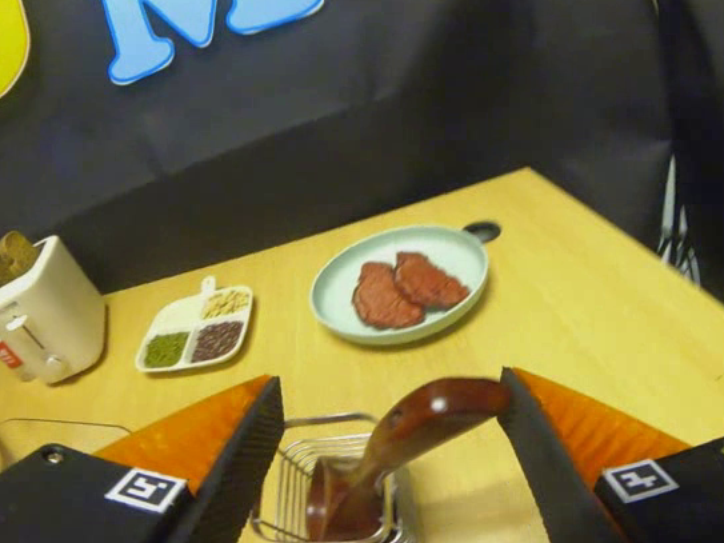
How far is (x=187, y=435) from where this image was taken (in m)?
0.11

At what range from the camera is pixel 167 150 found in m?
0.60

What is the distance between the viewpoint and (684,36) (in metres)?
0.42

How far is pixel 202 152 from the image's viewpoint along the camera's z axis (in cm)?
61.0

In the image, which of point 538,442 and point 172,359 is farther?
point 172,359

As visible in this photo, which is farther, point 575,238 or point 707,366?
point 575,238

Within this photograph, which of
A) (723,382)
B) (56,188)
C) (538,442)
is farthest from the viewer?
(56,188)

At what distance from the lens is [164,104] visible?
1.841 feet

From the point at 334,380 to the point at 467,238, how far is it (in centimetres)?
24.0

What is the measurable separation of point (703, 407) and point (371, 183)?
57.6cm

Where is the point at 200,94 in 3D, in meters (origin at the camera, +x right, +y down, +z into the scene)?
(-0.248, -0.291, 0.561)

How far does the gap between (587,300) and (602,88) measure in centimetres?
47.3

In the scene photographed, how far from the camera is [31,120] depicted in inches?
20.62

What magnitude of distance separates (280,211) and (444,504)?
21.51 inches

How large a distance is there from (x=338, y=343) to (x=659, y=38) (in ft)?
2.53

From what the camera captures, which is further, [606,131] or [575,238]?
[606,131]

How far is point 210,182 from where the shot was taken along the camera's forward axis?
63.7 cm

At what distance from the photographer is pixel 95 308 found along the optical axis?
0.62 m

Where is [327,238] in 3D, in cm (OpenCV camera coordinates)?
(-5.5, -5.9, 68.0)

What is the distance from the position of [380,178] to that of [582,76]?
1.313ft

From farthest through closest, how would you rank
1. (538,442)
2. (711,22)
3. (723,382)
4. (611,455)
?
(711,22) → (723,382) → (538,442) → (611,455)

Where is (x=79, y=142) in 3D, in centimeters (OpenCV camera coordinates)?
(-47.2, -21.6, 56.5)

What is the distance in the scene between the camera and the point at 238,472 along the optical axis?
100 mm
